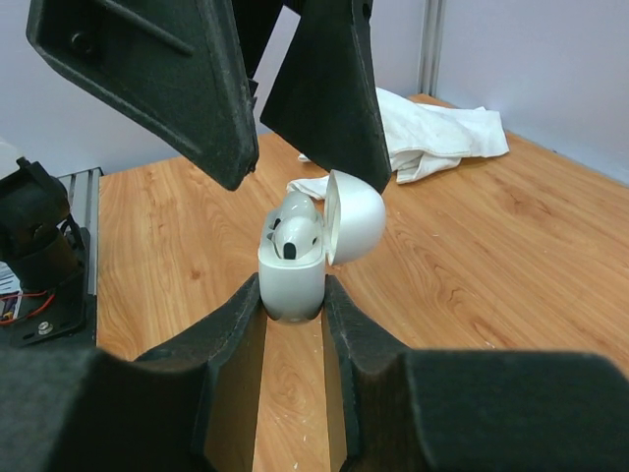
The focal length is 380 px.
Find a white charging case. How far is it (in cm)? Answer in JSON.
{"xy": [352, 221], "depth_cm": 10.7}
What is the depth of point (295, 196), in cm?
12.5
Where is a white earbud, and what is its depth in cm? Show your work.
Location: (296, 236)
Endpoints: (272, 237), (318, 237)
Size in pixels = 318 − 272 = 46 px
Real size ≈ 1.4 cm
Distance = focal length × real size / size in pixels = 380 × 1.4 / 46 = 11.6 cm
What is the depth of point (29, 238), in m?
0.39
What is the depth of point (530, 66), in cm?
64.9
